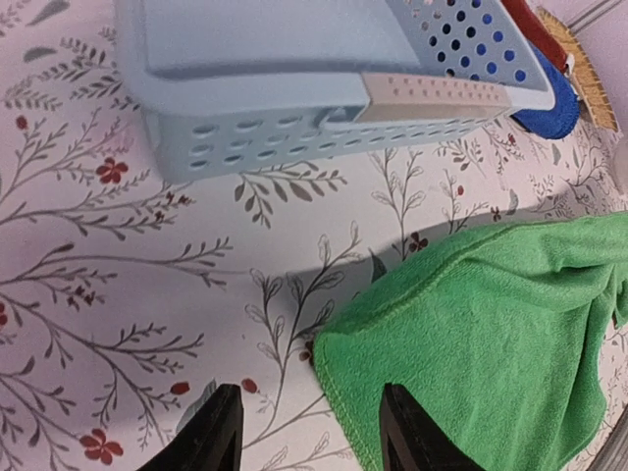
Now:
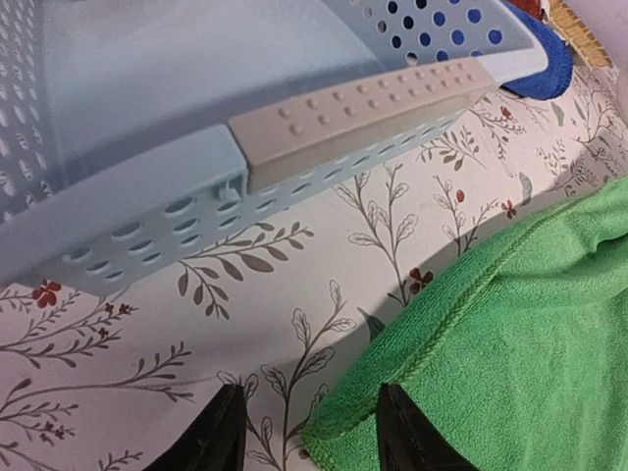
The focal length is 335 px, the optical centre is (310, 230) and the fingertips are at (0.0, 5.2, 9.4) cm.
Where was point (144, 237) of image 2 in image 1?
[249, 136]
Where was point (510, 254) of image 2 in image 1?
[491, 243]
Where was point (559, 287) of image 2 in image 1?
[523, 282]
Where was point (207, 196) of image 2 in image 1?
[310, 119]
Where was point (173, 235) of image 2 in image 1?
[264, 143]
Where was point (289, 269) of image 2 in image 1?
[324, 203]
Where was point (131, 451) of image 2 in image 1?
[156, 325]
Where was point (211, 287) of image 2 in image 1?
[261, 200]
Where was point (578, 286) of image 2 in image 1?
[538, 288]
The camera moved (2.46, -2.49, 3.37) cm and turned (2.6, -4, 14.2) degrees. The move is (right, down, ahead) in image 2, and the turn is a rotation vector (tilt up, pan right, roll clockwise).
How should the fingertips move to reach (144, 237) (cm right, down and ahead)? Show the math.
In image 1: (249, 136)
Lens distortion: too large to triangulate
Estimated depth: about 8.4 cm
Right of the camera: about -4.5 cm
Down from the camera: about 0.2 cm
From the fingertips = (right, down, depth) - fingertips = (-4.5, 0.2, 8.4) - (0.0, 5.2, 9.4) = (-4.5, -5.0, -1.0) cm
Between the fingers? no
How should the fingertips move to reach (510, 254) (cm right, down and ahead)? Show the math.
In image 1: (491, 243)
Lens distortion: too large to triangulate
Estimated depth: about 14.6 cm
Right of the camera: about 9.9 cm
Down from the camera: about 1.2 cm
From the fingertips = (right, down, depth) - fingertips = (9.9, 1.2, 14.6) - (0.0, 5.2, 9.4) = (9.9, -4.0, 5.2) cm
Between the fingers? no
